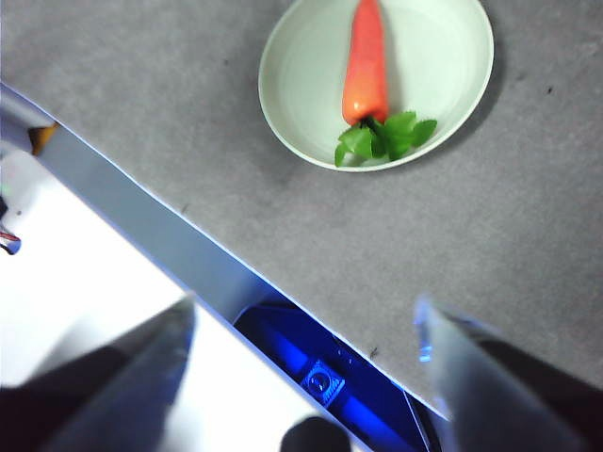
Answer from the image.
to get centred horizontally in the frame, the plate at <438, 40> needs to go left.
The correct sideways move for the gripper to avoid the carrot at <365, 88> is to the left.
